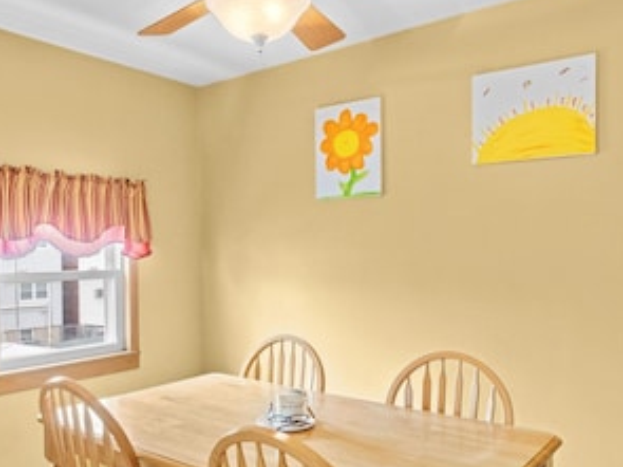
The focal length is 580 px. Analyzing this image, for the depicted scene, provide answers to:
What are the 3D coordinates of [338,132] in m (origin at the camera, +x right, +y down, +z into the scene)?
(0.14, -0.55, 3.28)

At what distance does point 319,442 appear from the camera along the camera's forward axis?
1786 mm

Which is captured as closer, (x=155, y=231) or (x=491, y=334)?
(x=491, y=334)

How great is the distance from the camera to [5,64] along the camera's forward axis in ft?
9.39

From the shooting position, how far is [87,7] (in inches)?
105

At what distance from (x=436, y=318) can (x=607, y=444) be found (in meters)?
0.89

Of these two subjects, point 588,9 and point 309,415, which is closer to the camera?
point 309,415

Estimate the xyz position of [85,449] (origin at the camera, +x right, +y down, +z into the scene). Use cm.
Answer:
(-69, 65, 169)

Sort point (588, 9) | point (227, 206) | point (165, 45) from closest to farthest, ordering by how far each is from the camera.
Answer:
1. point (588, 9)
2. point (165, 45)
3. point (227, 206)

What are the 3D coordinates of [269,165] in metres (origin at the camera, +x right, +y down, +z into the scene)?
(-0.27, -0.41, 3.59)

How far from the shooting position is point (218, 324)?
3.84 meters

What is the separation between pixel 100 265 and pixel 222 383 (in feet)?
4.38

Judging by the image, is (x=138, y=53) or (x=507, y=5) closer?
(x=507, y=5)

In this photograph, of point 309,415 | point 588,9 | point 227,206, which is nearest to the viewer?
point 309,415

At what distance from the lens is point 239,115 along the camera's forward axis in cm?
374

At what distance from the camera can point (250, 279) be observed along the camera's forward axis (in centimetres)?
366

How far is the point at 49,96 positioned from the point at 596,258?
2.77 meters

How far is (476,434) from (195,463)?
34.8 inches

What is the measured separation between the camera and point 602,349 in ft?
8.18

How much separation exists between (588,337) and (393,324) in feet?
3.00

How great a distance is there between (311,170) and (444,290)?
1.05 meters

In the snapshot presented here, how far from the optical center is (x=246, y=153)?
3.70 metres

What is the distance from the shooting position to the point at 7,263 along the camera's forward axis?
2886mm
